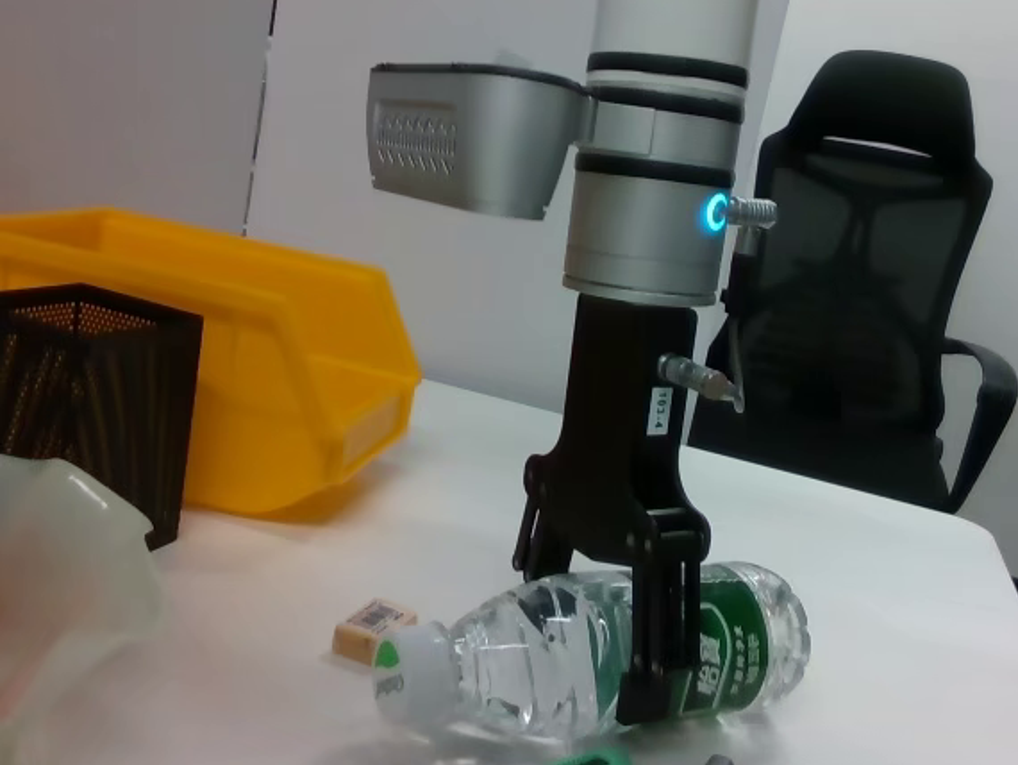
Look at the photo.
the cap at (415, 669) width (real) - 2.9 centimetres
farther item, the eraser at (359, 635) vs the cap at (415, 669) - the eraser
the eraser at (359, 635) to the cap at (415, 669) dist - 6.9 centimetres
